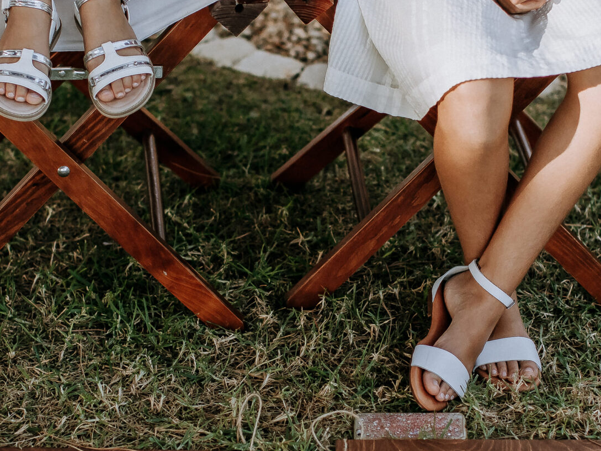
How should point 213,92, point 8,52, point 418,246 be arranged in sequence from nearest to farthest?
point 8,52
point 418,246
point 213,92

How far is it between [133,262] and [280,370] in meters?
0.53

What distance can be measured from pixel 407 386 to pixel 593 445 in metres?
0.42

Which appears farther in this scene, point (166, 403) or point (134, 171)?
point (134, 171)

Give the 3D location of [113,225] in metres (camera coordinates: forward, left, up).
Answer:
(2.18, 0.42, 0.00)

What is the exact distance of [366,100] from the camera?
2089mm

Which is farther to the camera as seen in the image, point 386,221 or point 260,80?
point 260,80

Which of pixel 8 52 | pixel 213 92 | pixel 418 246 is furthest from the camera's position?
pixel 213 92

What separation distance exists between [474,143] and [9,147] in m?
1.50

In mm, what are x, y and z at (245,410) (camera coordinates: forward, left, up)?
(2081, 120, -403)

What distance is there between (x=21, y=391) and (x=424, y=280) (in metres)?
1.01

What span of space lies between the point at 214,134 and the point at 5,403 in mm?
1120

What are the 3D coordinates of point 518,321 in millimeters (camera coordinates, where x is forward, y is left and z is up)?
(2179, -493, -218)

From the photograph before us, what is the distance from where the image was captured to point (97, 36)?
201cm

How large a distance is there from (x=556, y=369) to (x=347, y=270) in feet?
1.73

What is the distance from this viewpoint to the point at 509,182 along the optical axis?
2170 millimetres

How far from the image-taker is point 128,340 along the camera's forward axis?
2.25 m

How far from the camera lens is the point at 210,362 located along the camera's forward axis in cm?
220

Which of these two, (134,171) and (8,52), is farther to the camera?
(134,171)

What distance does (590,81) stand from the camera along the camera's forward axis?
2033 millimetres

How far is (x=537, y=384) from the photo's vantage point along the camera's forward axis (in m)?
2.14

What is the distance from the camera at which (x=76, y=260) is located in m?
2.45

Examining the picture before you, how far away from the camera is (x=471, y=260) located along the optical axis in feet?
7.03
